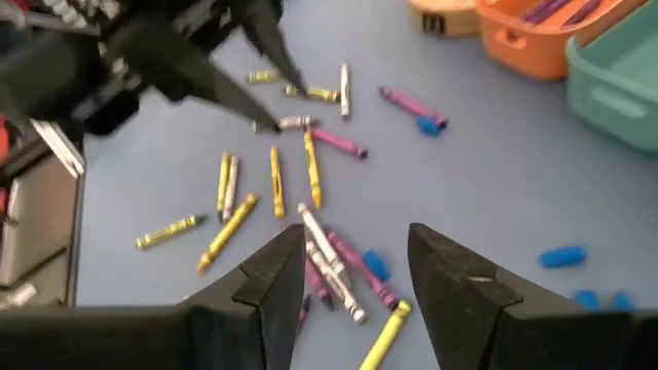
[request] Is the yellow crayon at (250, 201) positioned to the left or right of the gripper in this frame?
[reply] left
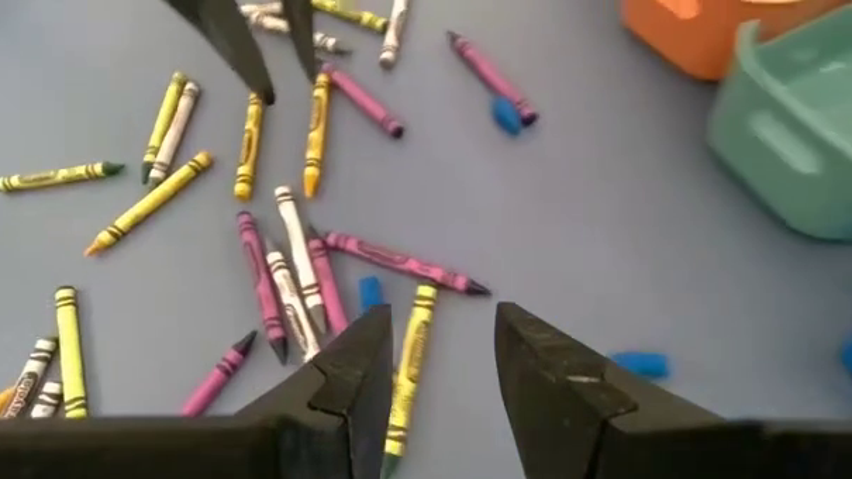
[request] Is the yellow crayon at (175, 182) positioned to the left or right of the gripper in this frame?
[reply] left
